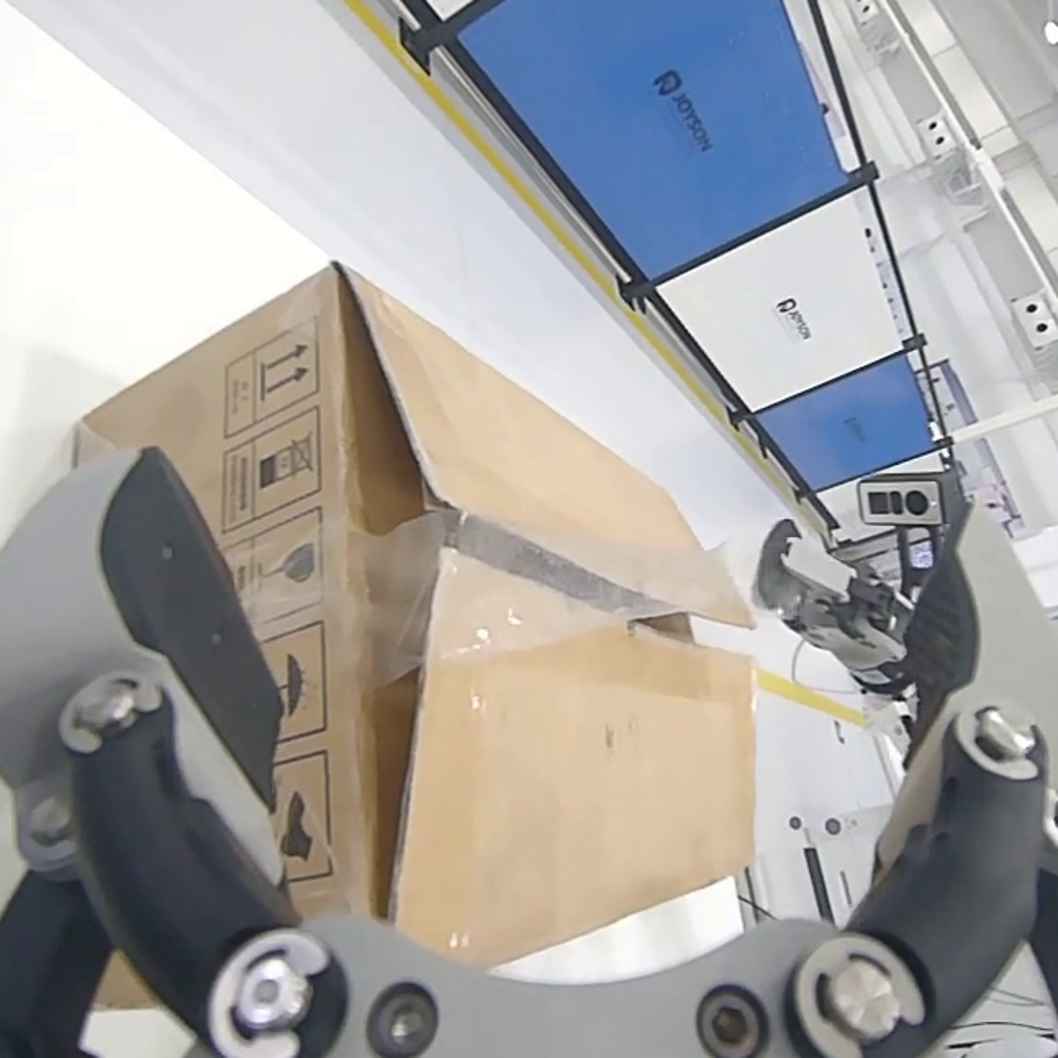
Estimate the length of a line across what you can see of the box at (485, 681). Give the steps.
True span ≈ 26.2 cm
Edges: (295, 289), (602, 922)
Span in pixels = √((602 − 295)² + (922 − 289)²) = 704 px
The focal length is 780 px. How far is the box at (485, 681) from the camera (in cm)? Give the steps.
Distance = focal length × true span / span in pixels = 780 × 26.2 / 704 = 29.0 cm
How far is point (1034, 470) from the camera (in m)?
5.914
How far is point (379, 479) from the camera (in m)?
0.265
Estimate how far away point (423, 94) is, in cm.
234.3
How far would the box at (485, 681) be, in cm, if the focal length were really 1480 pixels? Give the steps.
Distance = focal length × true span / span in pixels = 1480 × 26.2 / 704 = 55.1 cm
